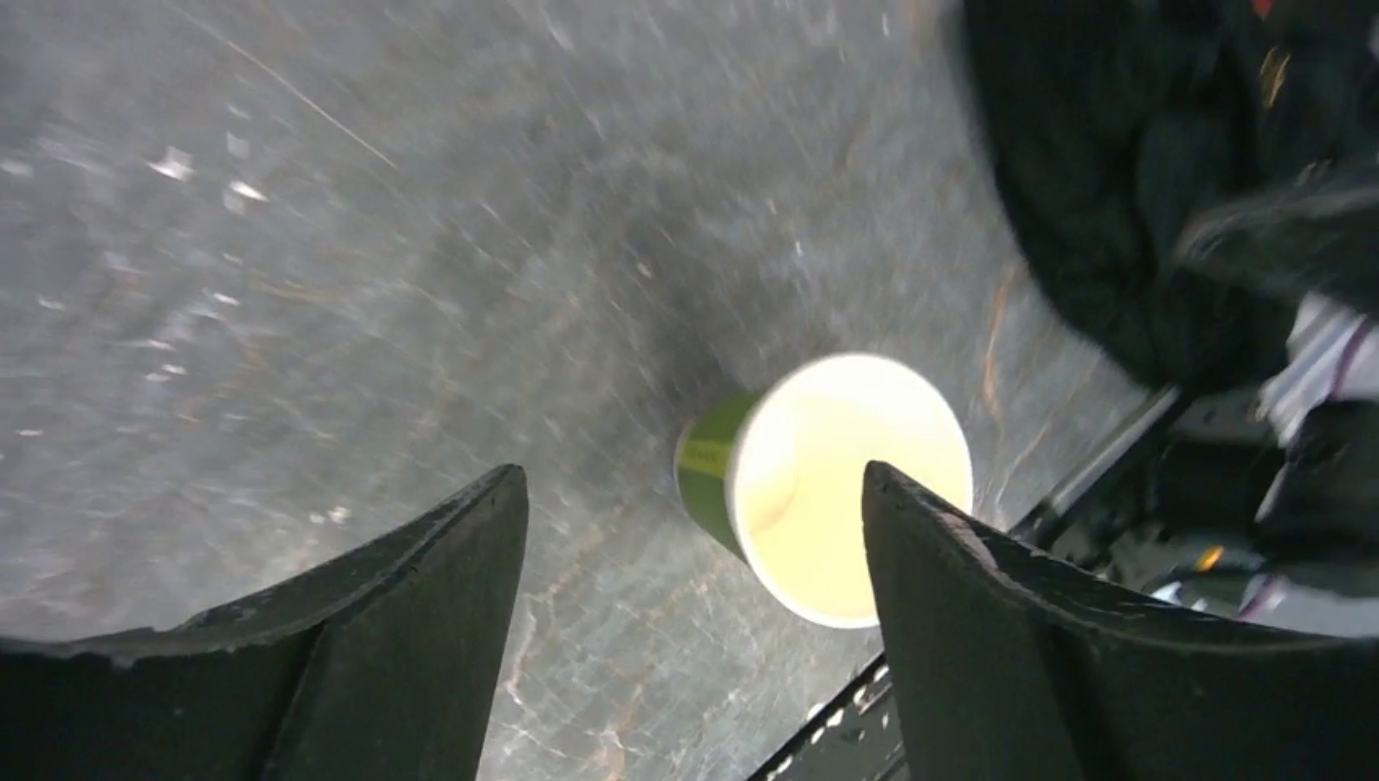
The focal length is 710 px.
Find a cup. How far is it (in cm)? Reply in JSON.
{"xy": [817, 423], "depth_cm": 26.3}
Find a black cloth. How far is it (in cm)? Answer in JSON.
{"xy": [1147, 122], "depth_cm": 34.8}
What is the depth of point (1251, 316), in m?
0.383
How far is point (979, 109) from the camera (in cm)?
38.8
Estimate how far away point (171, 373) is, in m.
0.258
